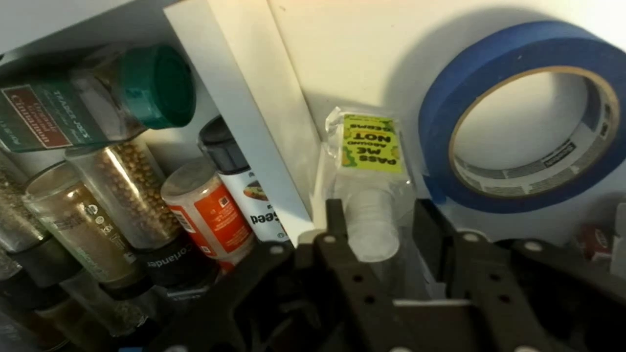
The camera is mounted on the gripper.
(1) Estimate how far from the lens the surface at (492, 27) is. I need it in cm. Answer in a sentence.
Solution: The estimated depth of the surface at (492, 27) from the camera is 17.7 centimeters.
(2) Ranking the surface at (202, 194) and the surface at (150, 298) by distance from the camera, which comes out farther? Answer in a sentence.
Solution: Of the surface at (202, 194) and the surface at (150, 298), the camera is farther from the surface at (150, 298).
(3) how much farther is the surface at (107, 299) compared to the surface at (455, 272)
I need it in cm. Answer in a sentence.
Solution: Seen from the camera, the surface at (107, 299) lies further off than the surface at (455, 272) by about 18.5 centimeters.
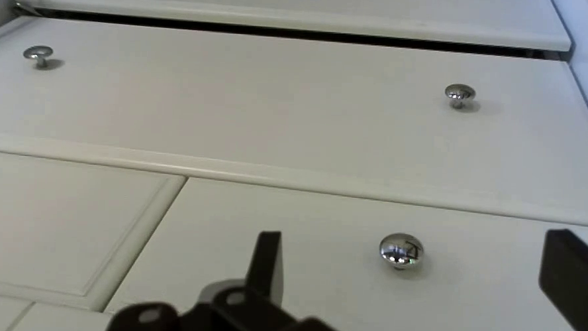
(4) Estimate how far from the lens the surface at (500, 162) is. I need it in cm. Answer in a sentence.
Solution: The estimated depth of the surface at (500, 162) from the camera is 42.7 centimeters.
(5) Ranking the surface at (8, 293) and the surface at (508, 209) by distance from the camera, which comes out farther? Answer in a sentence.
Solution: Of the surface at (8, 293) and the surface at (508, 209), the camera is farther from the surface at (508, 209).
(6) how much farther is the surface at (463, 162) compared to the surface at (100, 259)
I need it in cm. Answer in a sentence.
Solution: Seen from the camera, the surface at (463, 162) lies further off than the surface at (100, 259) by about 7.4 centimeters.
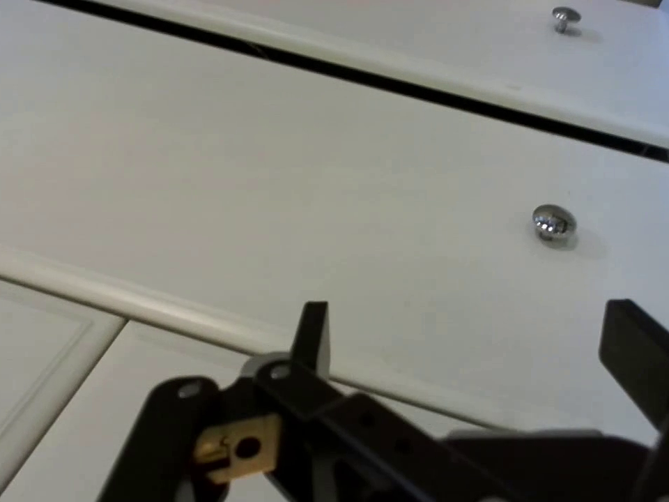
(7) Estimate how far from the lens the surface at (577, 476) is. I need it in cm. Answer in a sentence.
Solution: The estimated depth of the surface at (577, 476) from the camera is 8.2 centimeters.
(8) Ranking the surface at (414, 199) and the surface at (373, 317) by distance from the camera, which comes out farther? Answer in a sentence.
Solution: Of the surface at (414, 199) and the surface at (373, 317), the camera is farther from the surface at (414, 199).
